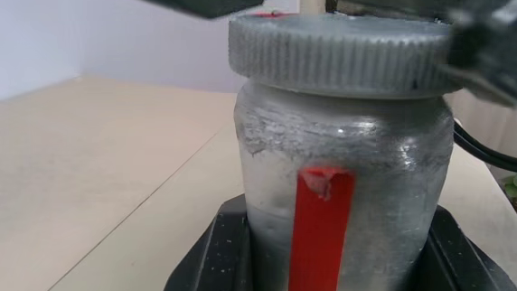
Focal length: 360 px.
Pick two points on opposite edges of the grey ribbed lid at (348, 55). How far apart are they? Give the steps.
True size ≈ 3.3 cm
Edge pixels: (229, 47), (434, 62)
Apparent size = √((434 − 229)² + (62 − 47)²) = 206 px
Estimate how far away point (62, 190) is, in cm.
34.5
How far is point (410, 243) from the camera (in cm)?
6.7
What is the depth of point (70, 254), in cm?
26.7
